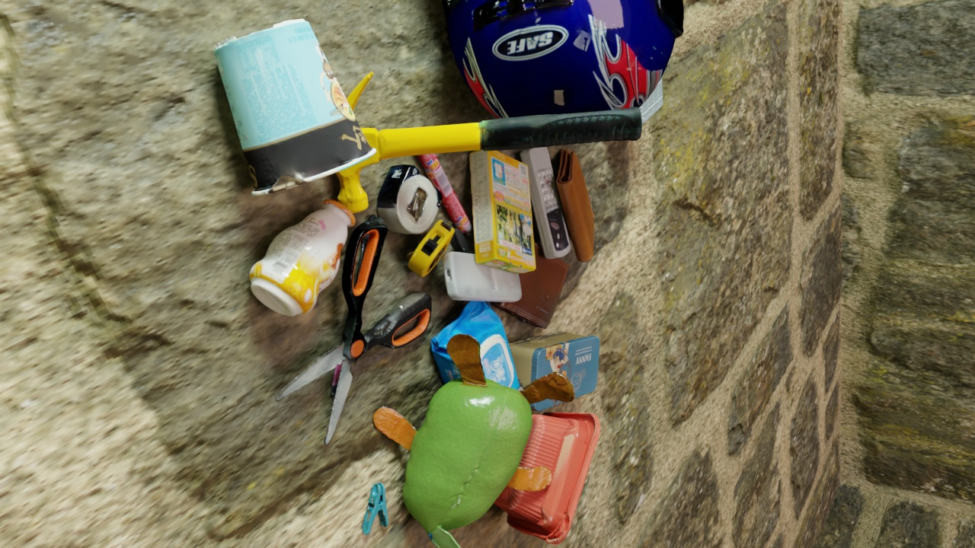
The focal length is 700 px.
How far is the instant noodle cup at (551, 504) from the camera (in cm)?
89.7
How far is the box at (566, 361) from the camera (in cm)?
98.5
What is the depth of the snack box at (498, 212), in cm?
84.7
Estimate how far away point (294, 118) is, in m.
0.520
